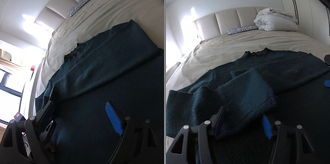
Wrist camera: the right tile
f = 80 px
At what distance from the camera does the zebra-print pillow at (x=242, y=29) appear in centimeters?

117.5 cm

The spot at (x=297, y=64) and the zebra-print pillow at (x=242, y=29): distance in centimeters?

134.1 cm

Give me the depth of the beige sheet at (x=229, y=50). In centimeters, please.

39.5 cm

What's the range from the camera to the dark teal knit sweater at (x=286, y=70) in centimeters?

19.1 cm

Does the spot at (x=284, y=66) sit beyond the 10 cm mark from the camera?

yep

I'd like to know how much farther the spot at (x=297, y=64) is than the spot at (x=276, y=80) from where the camera is. In centimeters, please.

4.6 cm

Is the spot at (x=277, y=90) further away from the camera than the spot at (x=244, y=100)?

yep

